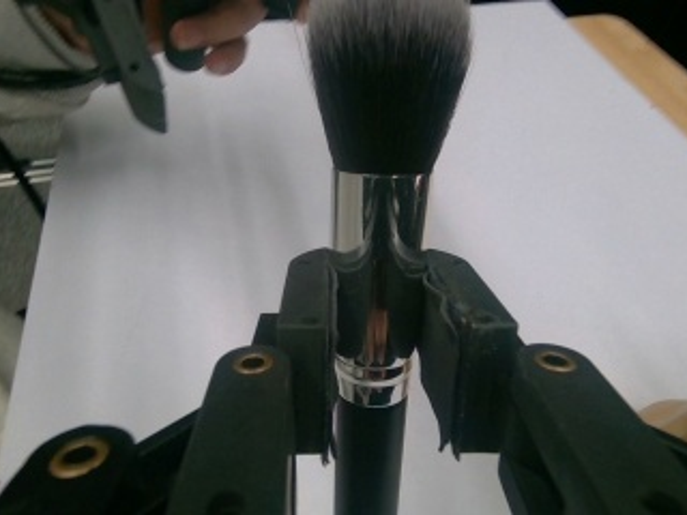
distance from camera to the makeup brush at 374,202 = 8.4 cm
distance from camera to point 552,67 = 44.6 cm
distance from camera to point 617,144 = 38.2 cm
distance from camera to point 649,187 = 35.3 cm
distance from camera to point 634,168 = 36.5 cm
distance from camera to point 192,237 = 30.2 cm
